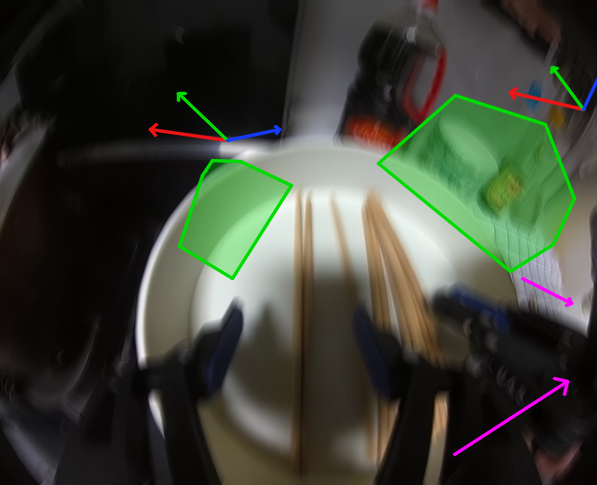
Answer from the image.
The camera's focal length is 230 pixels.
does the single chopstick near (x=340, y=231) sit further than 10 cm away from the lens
Yes

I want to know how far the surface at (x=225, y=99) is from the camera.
22.2 cm

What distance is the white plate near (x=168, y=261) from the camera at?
12.4 cm

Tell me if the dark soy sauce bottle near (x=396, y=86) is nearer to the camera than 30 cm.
Yes

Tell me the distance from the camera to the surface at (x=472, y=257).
18.6 cm

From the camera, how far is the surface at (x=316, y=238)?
20.0 cm

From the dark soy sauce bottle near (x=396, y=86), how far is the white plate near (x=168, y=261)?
26.3 cm

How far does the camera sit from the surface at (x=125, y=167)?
25.6 cm

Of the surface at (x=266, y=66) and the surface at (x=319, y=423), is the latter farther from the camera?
No

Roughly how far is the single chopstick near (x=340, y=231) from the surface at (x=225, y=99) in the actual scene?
20.6 cm

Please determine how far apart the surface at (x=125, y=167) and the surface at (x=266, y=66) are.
24.6 cm

